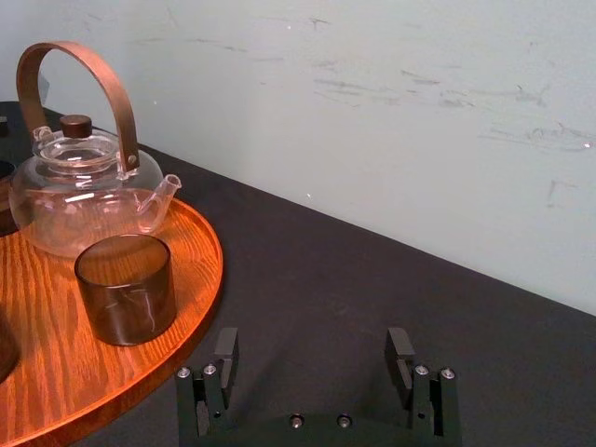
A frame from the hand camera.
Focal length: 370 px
(1) For the log: distance between the point at 384,37 and the tray at 56,373? Round it.
Solution: About 0.41 m apart.
(2) For the log: distance between the point at 442,331 and the point at 429,243? Round it.
Solution: About 0.14 m apart.
(3) For the log: distance between the point at 529,202 and the point at 96,169? Round it.
Solution: About 0.42 m apart.
(4) For the log: distance between the point at 38,180 and the point at 212,301? Round it.
Solution: About 0.20 m apart.
(5) Of the tray at 56,373 and the point at 429,243, which has the smaller depth?
Solution: Should be the tray at 56,373.
(6) How far into the scene is the point at 212,301, counting from the camera? Round it.
Solution: Approximately 0.31 m.
(7) In this picture, how far from the camera is the point at 442,331? Round it.
Solution: About 0.33 m from the camera.
